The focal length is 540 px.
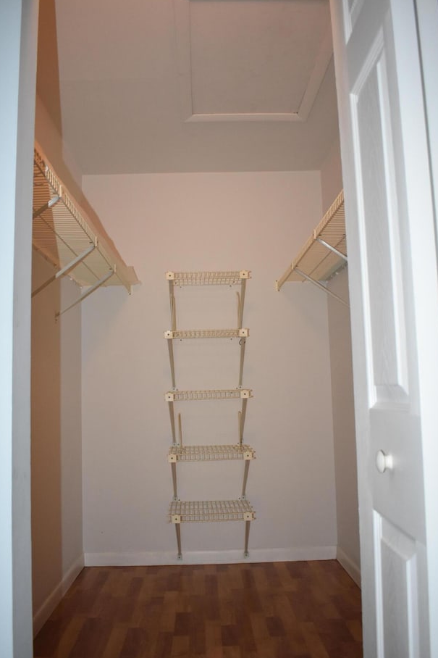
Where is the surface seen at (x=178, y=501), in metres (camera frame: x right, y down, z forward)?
(-0.26, 1.09, 3.40)

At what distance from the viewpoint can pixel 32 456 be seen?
2.48 meters

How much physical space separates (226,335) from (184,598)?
1.44 m

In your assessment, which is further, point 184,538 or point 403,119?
point 184,538

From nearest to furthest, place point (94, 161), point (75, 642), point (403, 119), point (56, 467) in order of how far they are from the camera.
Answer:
point (403, 119) < point (75, 642) < point (56, 467) < point (94, 161)

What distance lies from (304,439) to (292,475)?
9.6 inches

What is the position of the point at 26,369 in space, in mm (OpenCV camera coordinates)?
(-324, 69, 903)

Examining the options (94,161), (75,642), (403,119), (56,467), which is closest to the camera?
(403,119)

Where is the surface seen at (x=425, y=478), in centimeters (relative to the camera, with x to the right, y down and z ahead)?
(29, 21, 75)

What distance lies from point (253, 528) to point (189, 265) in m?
1.75

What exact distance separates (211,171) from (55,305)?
1451 mm

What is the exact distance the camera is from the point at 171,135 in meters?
3.11

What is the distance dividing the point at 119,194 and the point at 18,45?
2.77m

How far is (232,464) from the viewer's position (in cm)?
347

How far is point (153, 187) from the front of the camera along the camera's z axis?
363cm

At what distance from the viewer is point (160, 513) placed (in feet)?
11.2

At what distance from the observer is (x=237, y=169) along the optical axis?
361 cm

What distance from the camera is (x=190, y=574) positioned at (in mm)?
3181

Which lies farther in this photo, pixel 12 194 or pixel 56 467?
pixel 56 467

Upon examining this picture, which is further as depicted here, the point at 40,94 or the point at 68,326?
the point at 68,326

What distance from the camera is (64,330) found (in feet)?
10.2

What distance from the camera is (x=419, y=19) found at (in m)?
0.83

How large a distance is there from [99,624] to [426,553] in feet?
7.25
